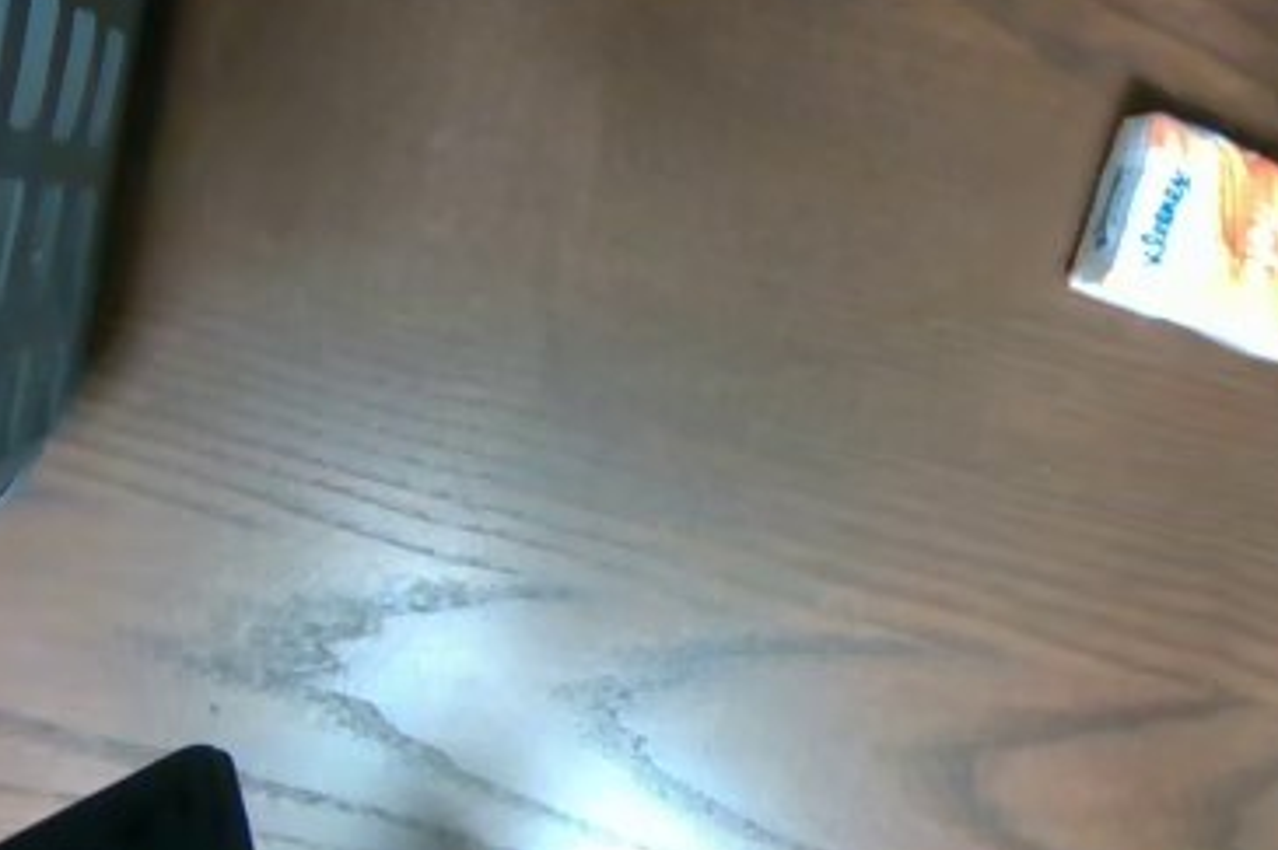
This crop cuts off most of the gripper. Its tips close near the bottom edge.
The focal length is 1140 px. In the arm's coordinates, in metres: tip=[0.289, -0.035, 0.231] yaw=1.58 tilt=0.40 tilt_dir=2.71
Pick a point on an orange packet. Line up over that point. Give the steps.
Orange packet: pixel (1216, 236)
Going straight down, the gripper lands at: (626, 449)
Error right in the image ≈ 0.161 m
Error up in the image ≈ 0.064 m
Image right, in the arm's axes = (cos(yaw), sin(yaw)) = (cos(1.58), sin(1.58)) = (-0.009, 1.000)
Image up, in the arm's axes = (-sin(yaw), cos(yaw)) = (-1.000, -0.009)
Move = error right × image right + error up × image up = 0.161 × (-0.009, 1.000) + 0.064 × (-1.000, -0.009) = (-0.065, 0.160) m
Target = tip + move = (0.289, -0.035) + (-0.065, 0.160) = (0.224, 0.125) m
Distance to move = √((-0.065)² + 0.160²) = 0.173 m
Lined up to begin with (within 0.02 m)? 0.173 ≥ 0.02, so no
